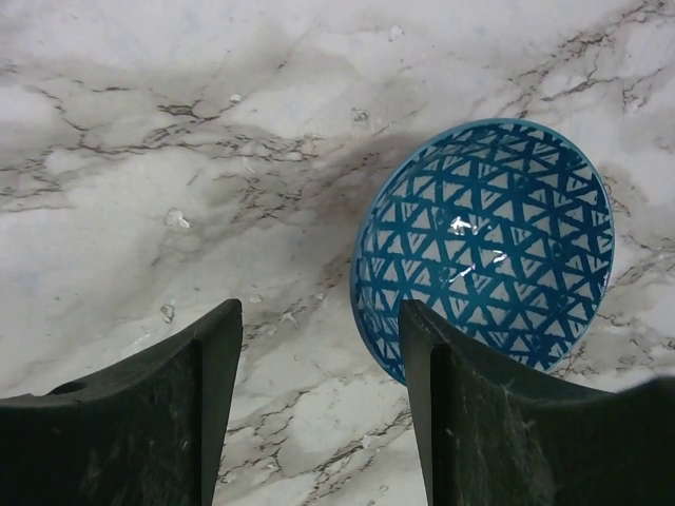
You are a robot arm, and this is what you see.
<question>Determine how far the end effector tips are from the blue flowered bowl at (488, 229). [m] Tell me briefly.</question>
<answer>0.105 m, roughly.</answer>
